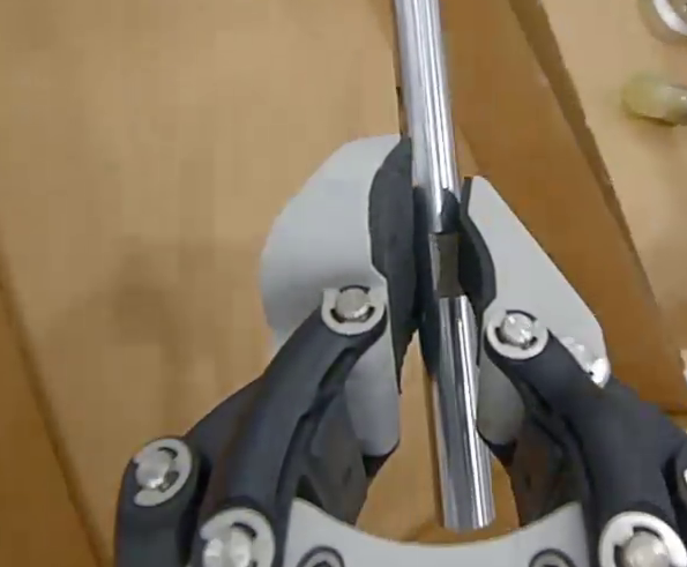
- Where along the depth axis is the bright metal rod at (423,31), counting from the camera?
[A] 124 mm
[B] 65 mm
- [A] 124 mm
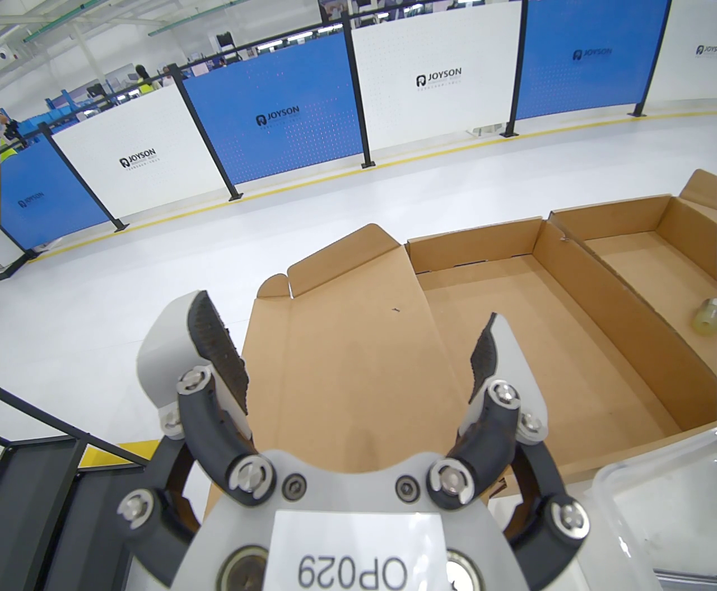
- Where along the depth axis is the surface at (149,90), counting from the camera?
[A] 3262 mm
[B] 1446 mm
[C] 2172 mm
- [C] 2172 mm
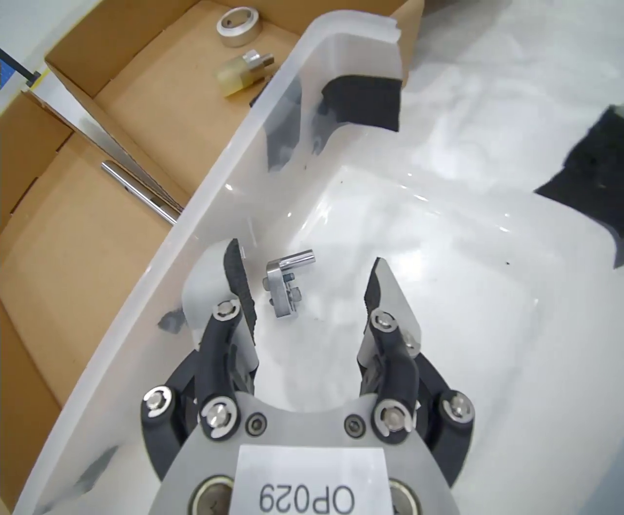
- Where along the depth axis is the pin at (286,284), counting from the camera?
[A] 163 mm
[B] 236 mm
- [A] 163 mm
